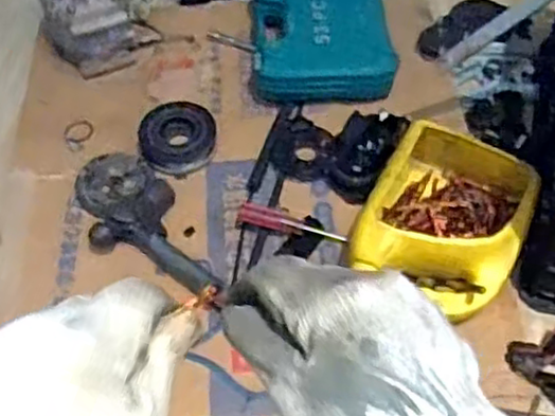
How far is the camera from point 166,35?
118.1cm

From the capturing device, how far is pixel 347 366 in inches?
11.33

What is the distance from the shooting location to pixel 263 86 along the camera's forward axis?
1081 millimetres

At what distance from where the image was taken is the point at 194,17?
1193 millimetres

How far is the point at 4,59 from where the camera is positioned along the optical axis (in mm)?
1166

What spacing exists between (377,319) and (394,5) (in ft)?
3.33

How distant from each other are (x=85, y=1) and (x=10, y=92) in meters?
0.19

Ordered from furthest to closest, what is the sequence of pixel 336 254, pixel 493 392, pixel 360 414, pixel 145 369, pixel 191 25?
pixel 191 25 > pixel 336 254 > pixel 493 392 > pixel 145 369 > pixel 360 414

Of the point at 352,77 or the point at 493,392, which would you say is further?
the point at 352,77

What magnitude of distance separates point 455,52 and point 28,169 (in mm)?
593

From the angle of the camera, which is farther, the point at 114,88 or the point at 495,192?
the point at 114,88

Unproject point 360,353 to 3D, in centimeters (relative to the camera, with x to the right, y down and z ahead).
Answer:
(3.2, 5.6, 28.7)

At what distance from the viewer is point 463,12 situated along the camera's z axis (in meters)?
1.15

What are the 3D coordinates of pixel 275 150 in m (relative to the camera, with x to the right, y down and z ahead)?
(-0.002, -0.079, 1.017)

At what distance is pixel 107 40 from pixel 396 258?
572 millimetres

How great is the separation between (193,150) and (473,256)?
1.355ft

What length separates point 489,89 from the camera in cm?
109.6

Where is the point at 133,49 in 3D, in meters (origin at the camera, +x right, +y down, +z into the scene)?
(-0.222, -0.246, 1.147)

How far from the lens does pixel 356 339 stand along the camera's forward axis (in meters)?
0.29

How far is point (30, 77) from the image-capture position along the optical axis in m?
1.14

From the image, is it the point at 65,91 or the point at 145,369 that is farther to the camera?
the point at 65,91

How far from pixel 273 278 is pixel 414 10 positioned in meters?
0.99

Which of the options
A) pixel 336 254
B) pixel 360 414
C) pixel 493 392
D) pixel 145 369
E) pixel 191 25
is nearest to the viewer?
pixel 360 414
